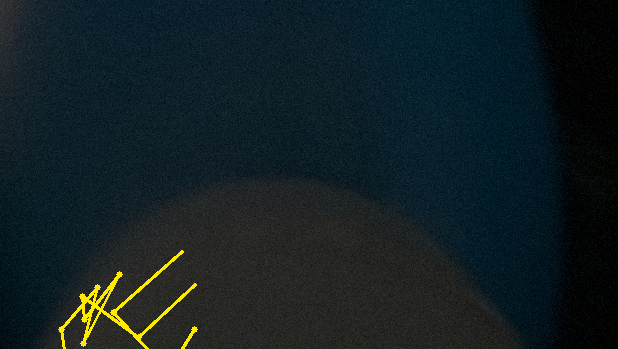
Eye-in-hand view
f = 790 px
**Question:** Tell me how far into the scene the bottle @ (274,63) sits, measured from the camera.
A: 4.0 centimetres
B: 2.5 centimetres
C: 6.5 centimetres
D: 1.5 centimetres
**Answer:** C

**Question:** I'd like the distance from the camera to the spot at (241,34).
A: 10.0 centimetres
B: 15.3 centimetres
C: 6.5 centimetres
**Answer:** C

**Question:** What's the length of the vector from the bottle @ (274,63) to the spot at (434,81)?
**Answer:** 1.4 centimetres

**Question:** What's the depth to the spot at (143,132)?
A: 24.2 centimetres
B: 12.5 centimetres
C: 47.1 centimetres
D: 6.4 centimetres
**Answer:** D

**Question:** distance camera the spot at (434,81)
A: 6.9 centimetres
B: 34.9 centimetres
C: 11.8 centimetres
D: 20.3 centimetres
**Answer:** A

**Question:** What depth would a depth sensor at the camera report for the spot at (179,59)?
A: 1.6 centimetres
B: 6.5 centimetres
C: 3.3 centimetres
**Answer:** B

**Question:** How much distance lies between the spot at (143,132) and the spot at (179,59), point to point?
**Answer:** 0.7 centimetres

